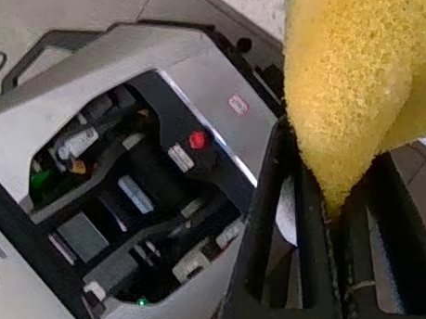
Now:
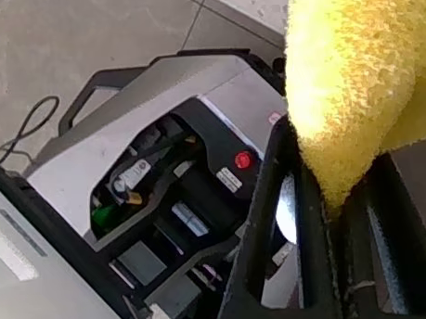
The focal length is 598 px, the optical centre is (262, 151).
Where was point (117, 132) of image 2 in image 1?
[66, 96]
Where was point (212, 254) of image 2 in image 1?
[157, 232]
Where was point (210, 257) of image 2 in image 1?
[154, 235]
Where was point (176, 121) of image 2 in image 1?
[131, 91]
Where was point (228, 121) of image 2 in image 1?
[186, 97]
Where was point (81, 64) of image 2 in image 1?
[29, 18]
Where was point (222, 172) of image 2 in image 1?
[174, 149]
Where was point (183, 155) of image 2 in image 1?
[134, 127]
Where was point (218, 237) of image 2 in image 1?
[164, 215]
